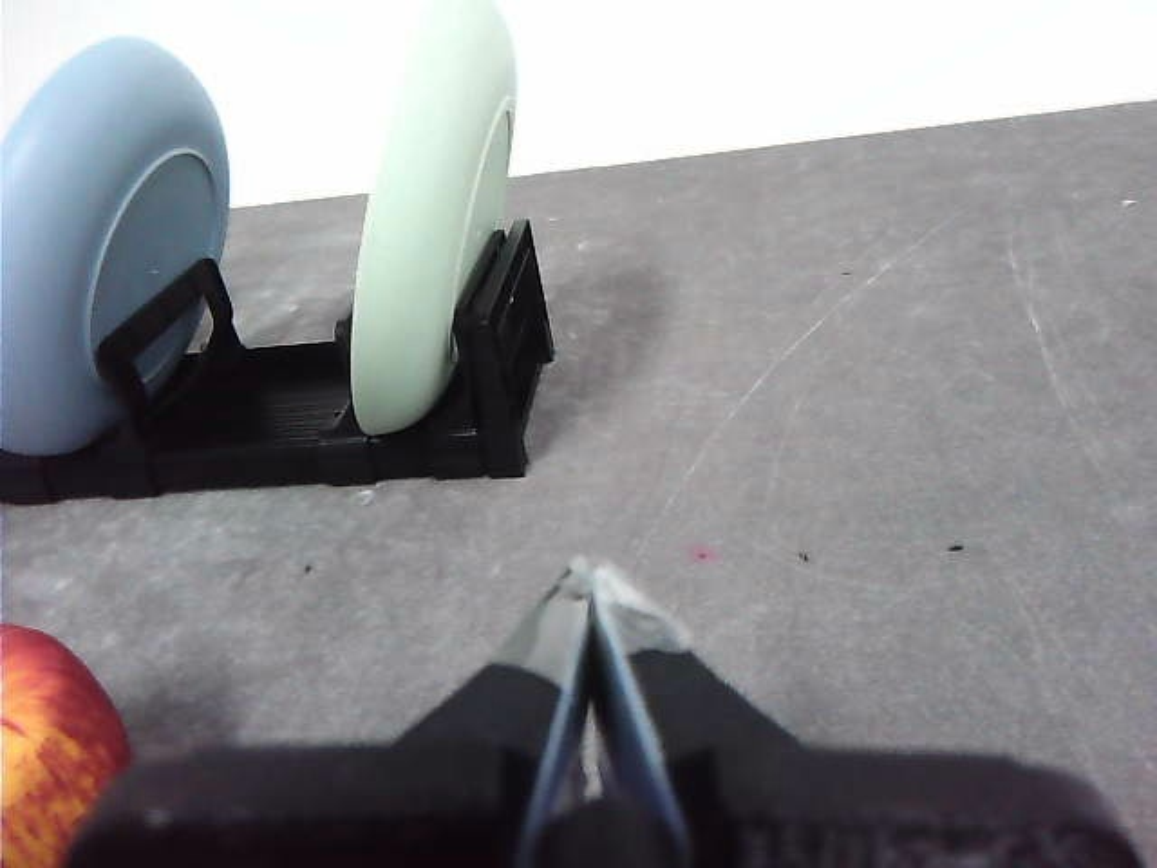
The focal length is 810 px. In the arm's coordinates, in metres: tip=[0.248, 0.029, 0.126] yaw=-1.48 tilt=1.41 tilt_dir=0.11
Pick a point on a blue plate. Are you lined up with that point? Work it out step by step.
Blue plate: at (114, 194)
Going straight down, the gripper lands: below the image
Gap right in the image ≈ -0.190 m
Gap up in the image ≈ 0.227 m
Image right, in the arm's axes = (cos(yaw), sin(yaw)) = (cos(-1.48), sin(-1.48)) = (0.091, -0.996)
Image up, in the arm's axes = (-sin(yaw), cos(yaw)) = (0.996, 0.091)
Move = gap right × image right + gap up × image up = -0.190 × (0.091, -0.996) + 0.227 × (0.996, 0.091) = (0.209, 0.210) m
Target = tip + move = (0.248, 0.029) + (0.209, 0.210) = (0.457, 0.239) m
Distance to move = √(0.209² + 0.210²) = 0.296 m
Lined up (within 0.02 m)? 0.296 ≥ 0.02, so no
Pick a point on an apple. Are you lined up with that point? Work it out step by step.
Apple: at (65, 742)
Going straight down, the gripper lands: below the image
Gap right in the image ≈ -0.146 m
Gap up in the image ≈ 0.041 m
Image right, in the arm's axes = (cos(yaw), sin(yaw)) = (cos(-1.48), sin(-1.48)) = (0.091, -0.996)
Image up, in the arm's axes = (-sin(yaw), cos(yaw)) = (0.996, 0.091)
Move = gap right × image right + gap up × image up = -0.146 × (0.091, -0.996) + 0.041 × (0.996, 0.091) = (0.028, 0.149) m
Target = tip + move = (0.248, 0.029) + (0.028, 0.149) = (0.276, 0.178) m
Distance to move = √(0.028² + 0.149²) = 0.152 m
Lined up (within 0.02 m)? 0.152 ≥ 0.02, so no
